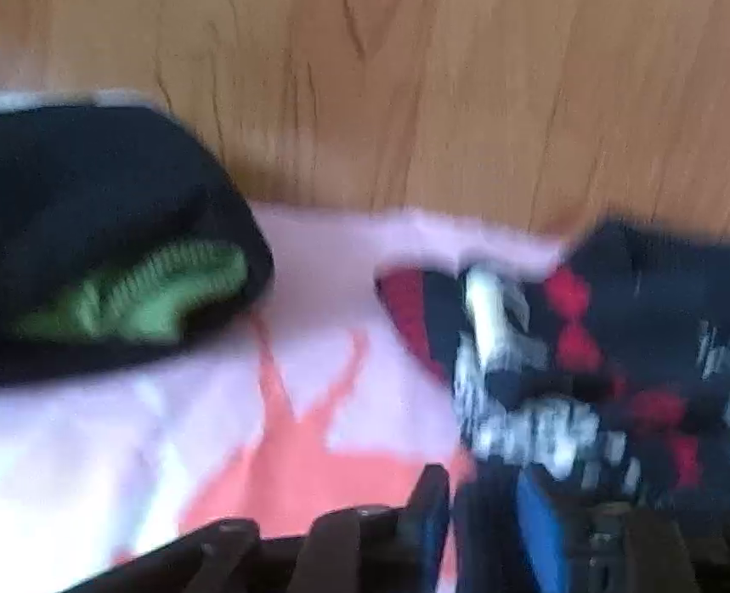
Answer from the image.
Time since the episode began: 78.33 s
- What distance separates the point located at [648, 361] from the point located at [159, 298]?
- about 20.2 centimetres
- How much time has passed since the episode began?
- 78.33 s have passed since the episode began.
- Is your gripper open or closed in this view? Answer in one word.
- Open
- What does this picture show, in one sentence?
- It shows a blurry view from above my gripper of two dark cloth items on a pale pink fabric beside a wood-grain surface.
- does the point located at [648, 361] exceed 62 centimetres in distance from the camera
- nope
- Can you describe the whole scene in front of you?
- Two dark bundles of fabric lie on a pale pink cloth with a coral-coloured design, with a wood-grain surface beyond it. The bundle on the left shows a bright green patch, while the one on the right has red and white patterning. My dark gripper fingers, with blue on their inner faces, reach in from the bottom, and the image is a bit blurry.
